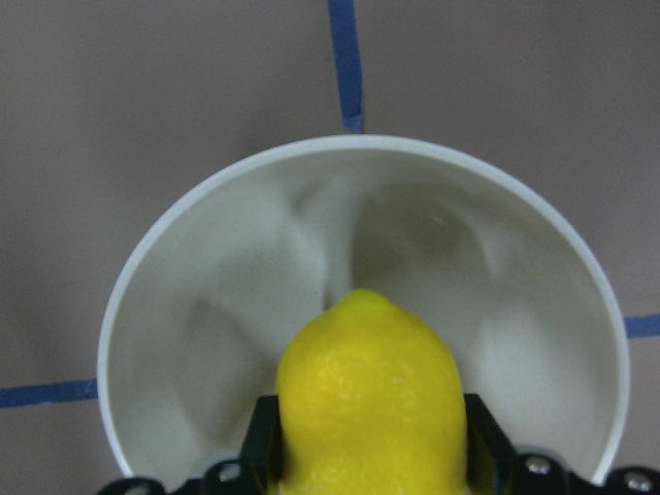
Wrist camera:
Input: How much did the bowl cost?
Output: I can't tell the bowl's price from a photo.
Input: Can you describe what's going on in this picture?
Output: A dark gripper is holding a yellow lemon over a white bowl, which sits on a grayish surface marked with strips of blue tape.
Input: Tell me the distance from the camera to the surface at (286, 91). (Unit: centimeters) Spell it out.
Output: Nineteen centimetres
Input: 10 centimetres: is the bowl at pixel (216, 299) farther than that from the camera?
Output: Yes
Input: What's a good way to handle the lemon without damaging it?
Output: Grip it gently around its sides.
